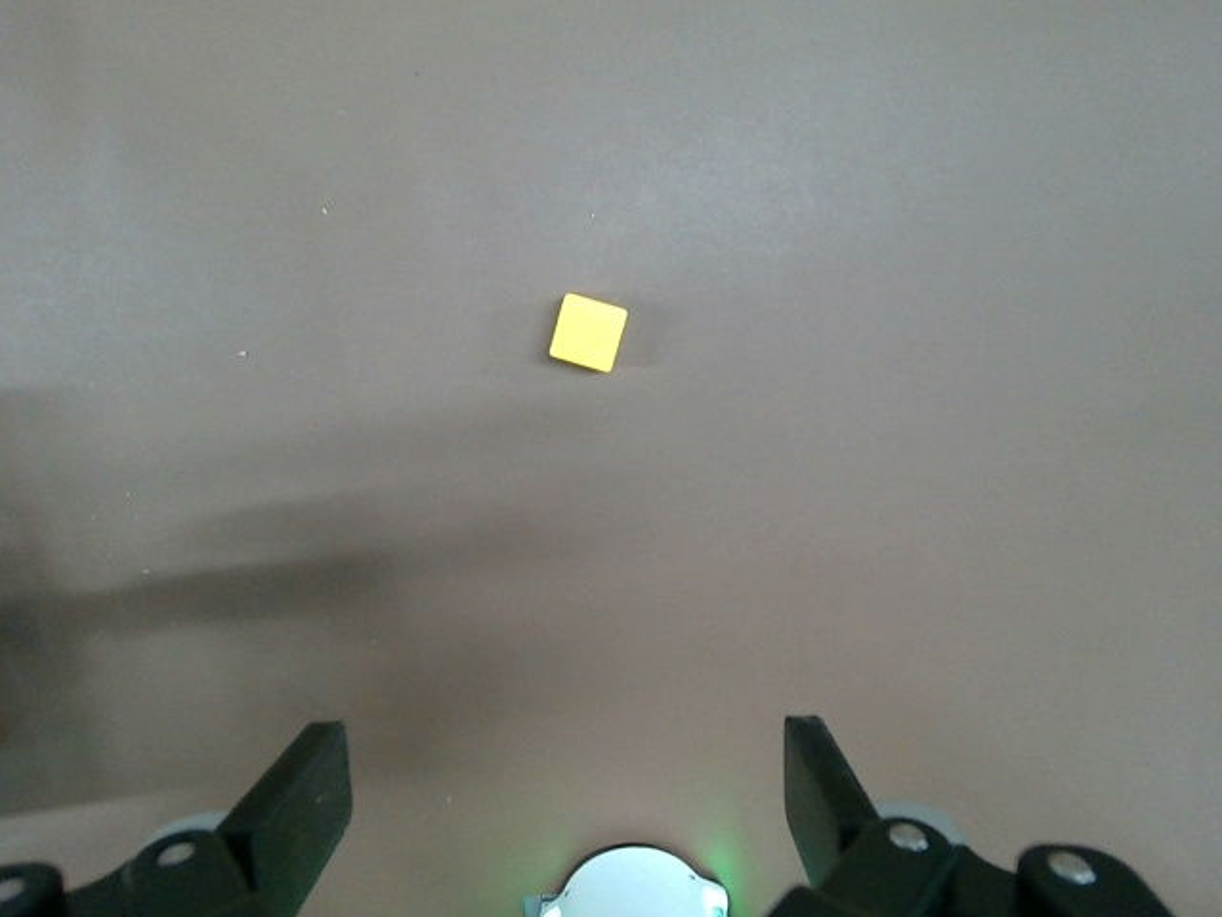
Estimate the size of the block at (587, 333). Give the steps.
Real span ≈ 5.7 cm
Endpoints: (578, 368), (597, 298)
Apparent span = sqrt((597 - 578)^2 + (368 - 298)^2) = 73 px
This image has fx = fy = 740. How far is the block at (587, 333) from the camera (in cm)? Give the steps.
Depth = focal length * real span / apparent span = 740 * 5.7 / 73 = 57.8 cm
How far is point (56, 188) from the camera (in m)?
0.584
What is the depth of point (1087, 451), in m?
0.653
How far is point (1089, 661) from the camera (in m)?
0.701
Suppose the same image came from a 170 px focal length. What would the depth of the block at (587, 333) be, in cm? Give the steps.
Depth = focal length * real span / apparent span = 170 * 5.7 / 73 = 13.3 cm
